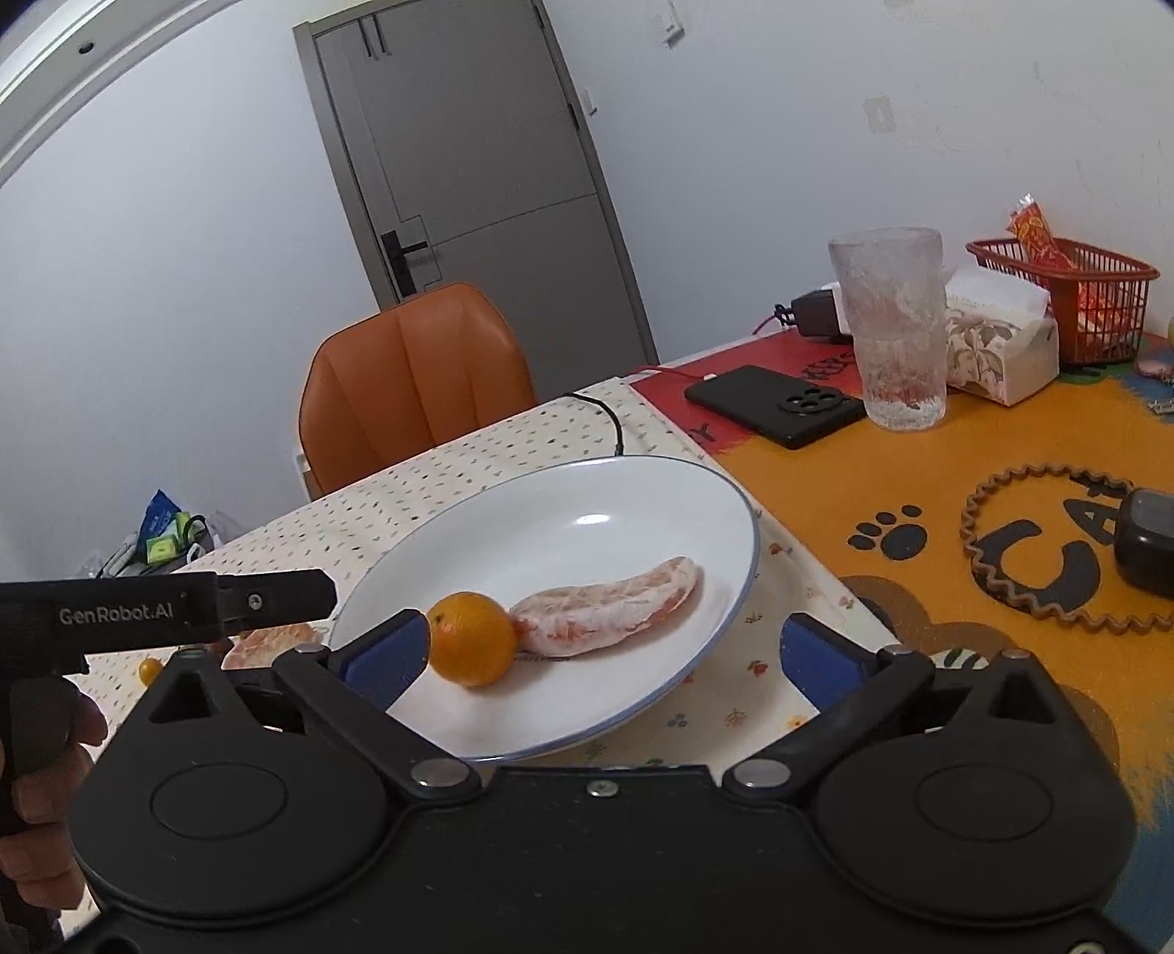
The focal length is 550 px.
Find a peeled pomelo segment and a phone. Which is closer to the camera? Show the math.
Peeled pomelo segment: pixel (608, 613), depth ≈ 22.2 cm
Phone: pixel (775, 402), depth ≈ 40.6 cm
Depths: 22.2 < 40.6
Answer: peeled pomelo segment
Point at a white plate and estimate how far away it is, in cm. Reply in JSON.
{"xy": [587, 486], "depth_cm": 32.2}
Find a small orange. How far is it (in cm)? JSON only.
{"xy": [470, 649], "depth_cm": 22.0}
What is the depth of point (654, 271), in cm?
170.4
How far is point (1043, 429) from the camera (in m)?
0.273
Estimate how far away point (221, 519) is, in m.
1.594
